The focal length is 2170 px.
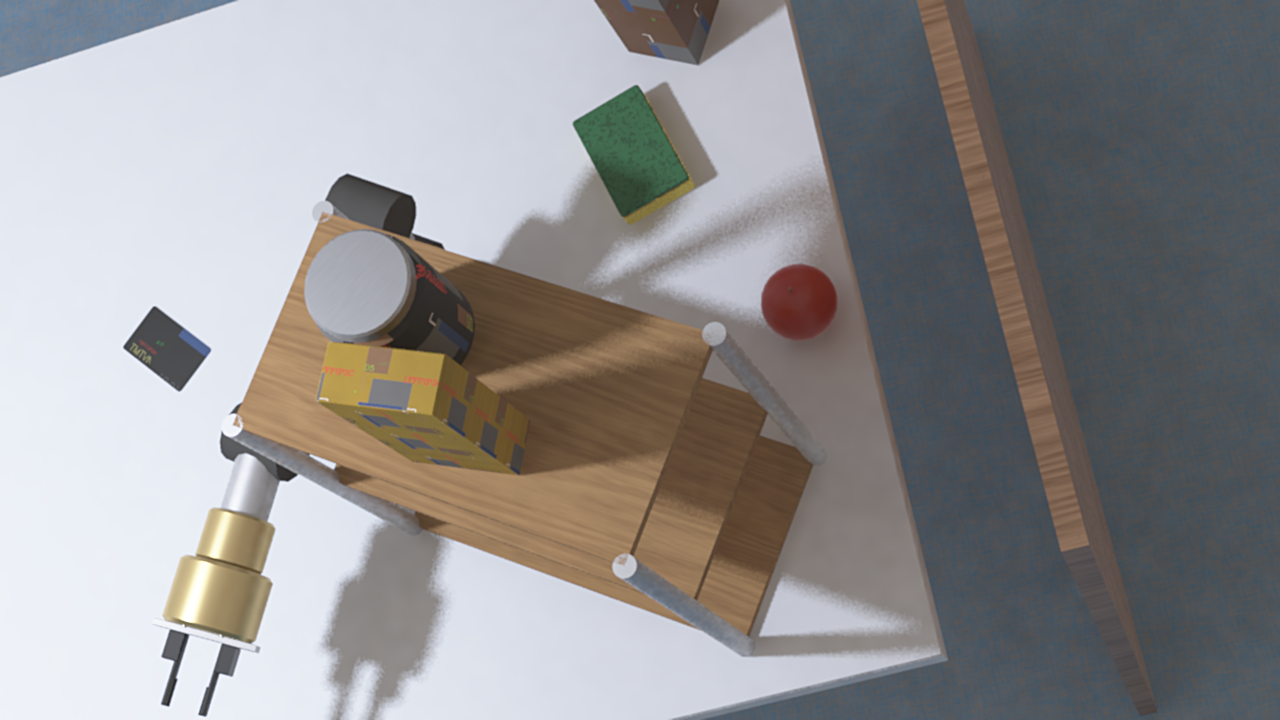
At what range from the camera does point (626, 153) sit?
2.075m

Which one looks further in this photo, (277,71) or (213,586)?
(277,71)

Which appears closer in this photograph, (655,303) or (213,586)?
(213,586)

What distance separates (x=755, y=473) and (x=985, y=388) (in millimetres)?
673

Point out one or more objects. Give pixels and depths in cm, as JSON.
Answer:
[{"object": "sponge", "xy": [633, 155], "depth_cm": 207.2}, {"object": "jar", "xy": [386, 297], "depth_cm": 154.5}]

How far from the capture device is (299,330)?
1707mm

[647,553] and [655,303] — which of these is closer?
[647,553]

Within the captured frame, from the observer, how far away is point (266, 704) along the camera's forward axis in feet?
6.731

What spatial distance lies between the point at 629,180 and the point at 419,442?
572 millimetres

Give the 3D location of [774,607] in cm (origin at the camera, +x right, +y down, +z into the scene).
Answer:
(12.0, 22.1, 194.4)

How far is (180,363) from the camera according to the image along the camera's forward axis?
2.177 metres

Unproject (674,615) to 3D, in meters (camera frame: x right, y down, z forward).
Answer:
(0.031, 0.230, 1.956)

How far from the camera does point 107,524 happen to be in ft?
7.056

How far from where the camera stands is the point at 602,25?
215.3 cm

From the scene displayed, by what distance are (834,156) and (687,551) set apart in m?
1.037

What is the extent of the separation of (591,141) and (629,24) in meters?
0.118

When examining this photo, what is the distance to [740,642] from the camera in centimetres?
188.8

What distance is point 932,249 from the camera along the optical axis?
263.3 cm
